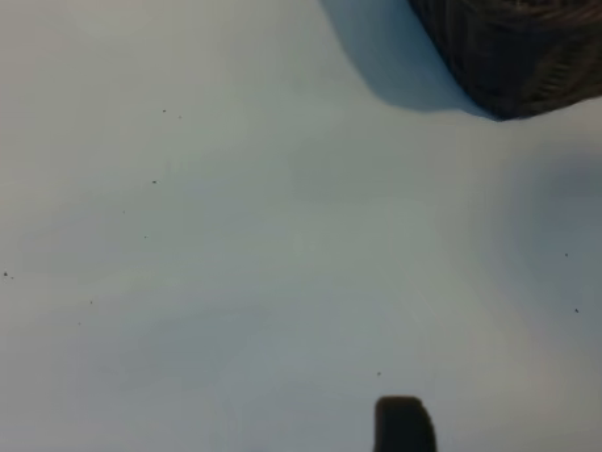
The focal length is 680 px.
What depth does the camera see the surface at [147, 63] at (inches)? Close to 11.5 in.
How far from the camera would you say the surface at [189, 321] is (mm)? 235 mm from the camera.
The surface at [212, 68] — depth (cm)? 29.1 cm or so.
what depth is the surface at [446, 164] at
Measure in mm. Around 268 mm.
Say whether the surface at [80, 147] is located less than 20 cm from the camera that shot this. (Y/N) N
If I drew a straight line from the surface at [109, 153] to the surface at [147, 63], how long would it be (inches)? Roughly 1.9 in in a straight line.
